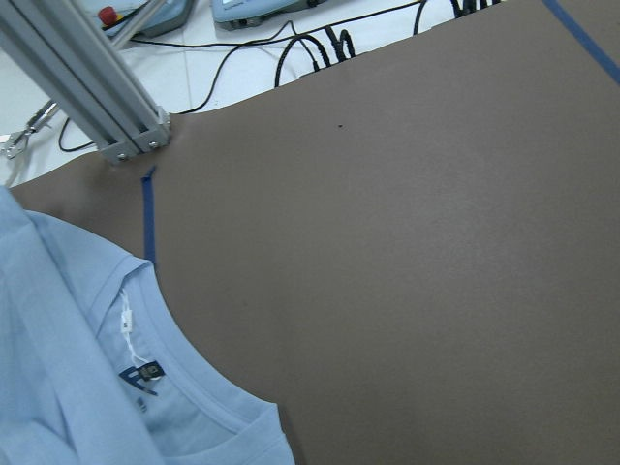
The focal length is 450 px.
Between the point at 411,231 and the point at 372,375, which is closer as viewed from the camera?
the point at 372,375

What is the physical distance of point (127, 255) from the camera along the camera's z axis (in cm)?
37.6

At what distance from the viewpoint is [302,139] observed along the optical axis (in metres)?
0.40

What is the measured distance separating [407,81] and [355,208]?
0.454ft

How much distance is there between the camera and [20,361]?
0.35 metres

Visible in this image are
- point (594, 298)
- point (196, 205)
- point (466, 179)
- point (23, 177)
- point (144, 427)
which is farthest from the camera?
point (23, 177)

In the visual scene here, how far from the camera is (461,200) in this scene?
0.33 m

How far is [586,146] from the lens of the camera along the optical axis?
12.71 inches

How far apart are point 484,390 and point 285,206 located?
0.20 metres

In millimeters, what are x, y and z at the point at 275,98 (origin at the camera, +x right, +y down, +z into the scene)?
(-34, -128, 433)

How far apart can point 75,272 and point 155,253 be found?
7.5 cm

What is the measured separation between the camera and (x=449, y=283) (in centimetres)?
29.8

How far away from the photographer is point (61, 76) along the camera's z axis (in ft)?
1.15

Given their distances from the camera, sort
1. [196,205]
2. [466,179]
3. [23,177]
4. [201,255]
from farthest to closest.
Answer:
[23,177] → [196,205] → [201,255] → [466,179]

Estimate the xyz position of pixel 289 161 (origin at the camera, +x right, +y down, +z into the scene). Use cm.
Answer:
(-1.9, -6.0, 38.7)

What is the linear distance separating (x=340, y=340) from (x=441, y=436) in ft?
0.27

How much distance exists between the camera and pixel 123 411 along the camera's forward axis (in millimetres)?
305

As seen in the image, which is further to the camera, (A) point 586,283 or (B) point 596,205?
(B) point 596,205

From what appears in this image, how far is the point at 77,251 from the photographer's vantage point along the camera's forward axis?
15.50 inches

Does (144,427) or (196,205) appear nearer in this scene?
(144,427)

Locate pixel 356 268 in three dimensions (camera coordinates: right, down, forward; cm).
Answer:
(3.2, 2.7, 32.0)

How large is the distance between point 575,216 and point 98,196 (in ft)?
1.31

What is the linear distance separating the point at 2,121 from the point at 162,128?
495 millimetres
